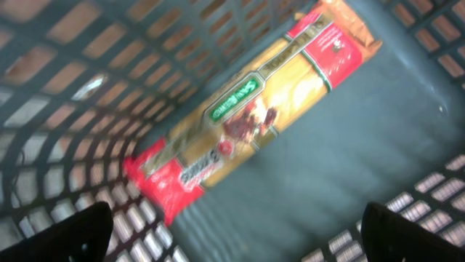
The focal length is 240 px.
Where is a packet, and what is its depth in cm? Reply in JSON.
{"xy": [299, 69], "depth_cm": 25.7}
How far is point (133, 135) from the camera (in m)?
0.27
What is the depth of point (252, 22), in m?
0.23
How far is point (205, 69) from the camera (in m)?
0.25
